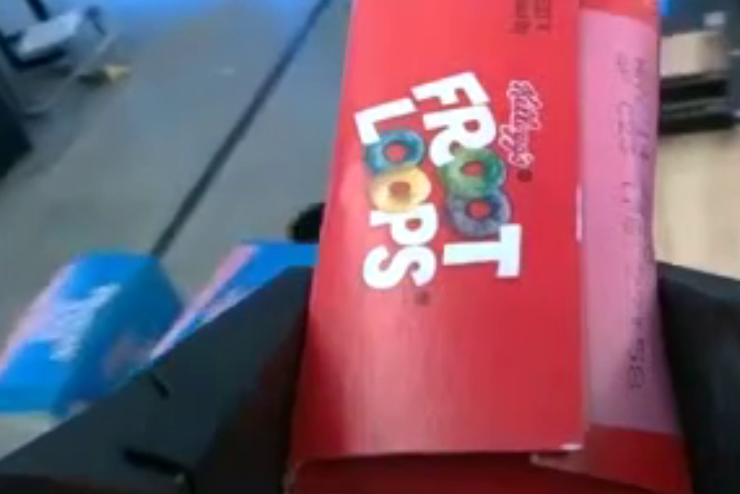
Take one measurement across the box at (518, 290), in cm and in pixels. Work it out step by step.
Actual size ≈ 3.8 cm
Edge pixels: (312, 288), (652, 292)
Size in pixels = sqrt((652 - 312)^2 + (292 - 288)^2) = 340 px
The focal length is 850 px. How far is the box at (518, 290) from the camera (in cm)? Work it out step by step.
Distance from the camera = focal length * actual size / size in pixels = 850 * 3.8 / 340 = 9.5 cm
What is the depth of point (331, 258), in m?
0.096
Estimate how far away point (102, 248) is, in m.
2.617
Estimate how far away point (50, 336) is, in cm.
28.6
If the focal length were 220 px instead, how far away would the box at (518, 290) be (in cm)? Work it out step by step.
Distance from the camera = focal length * actual size / size in pixels = 220 * 3.8 / 340 = 2.5 cm
